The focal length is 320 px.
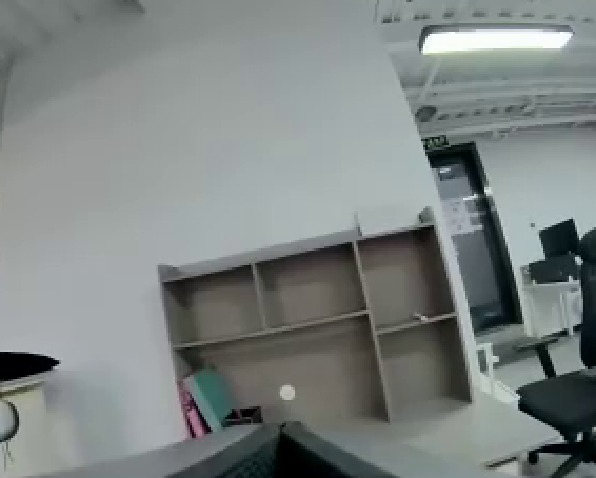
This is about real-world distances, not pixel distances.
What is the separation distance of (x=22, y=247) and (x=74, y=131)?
595mm

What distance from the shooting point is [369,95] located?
1.177m

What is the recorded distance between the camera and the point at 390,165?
111.1cm

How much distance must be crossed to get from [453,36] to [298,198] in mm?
1572

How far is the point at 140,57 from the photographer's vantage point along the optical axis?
1325 millimetres

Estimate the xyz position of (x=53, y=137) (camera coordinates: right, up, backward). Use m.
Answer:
(-1.174, 0.516, -1.287)

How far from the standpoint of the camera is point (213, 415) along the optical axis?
0.821 metres

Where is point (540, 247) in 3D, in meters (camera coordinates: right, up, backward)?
(3.080, -0.053, -3.530)

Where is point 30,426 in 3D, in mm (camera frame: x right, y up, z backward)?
(-808, -551, -679)

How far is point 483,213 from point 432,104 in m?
1.660

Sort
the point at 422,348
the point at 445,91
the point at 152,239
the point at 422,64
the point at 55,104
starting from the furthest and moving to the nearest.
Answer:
the point at 445,91 > the point at 422,64 > the point at 55,104 > the point at 152,239 > the point at 422,348

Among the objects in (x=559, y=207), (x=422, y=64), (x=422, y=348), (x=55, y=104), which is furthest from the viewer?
(x=559, y=207)

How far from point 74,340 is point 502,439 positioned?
146.0 centimetres

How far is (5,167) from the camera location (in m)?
1.294

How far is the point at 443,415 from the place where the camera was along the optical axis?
0.779m

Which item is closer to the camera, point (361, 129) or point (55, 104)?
point (361, 129)

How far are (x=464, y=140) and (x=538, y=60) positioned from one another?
143.6 centimetres

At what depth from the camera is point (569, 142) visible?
3732 millimetres

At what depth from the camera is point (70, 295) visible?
3.658 feet

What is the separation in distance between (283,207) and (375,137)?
426 millimetres

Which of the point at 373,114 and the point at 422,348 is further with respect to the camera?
the point at 373,114

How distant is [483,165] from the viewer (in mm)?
3804
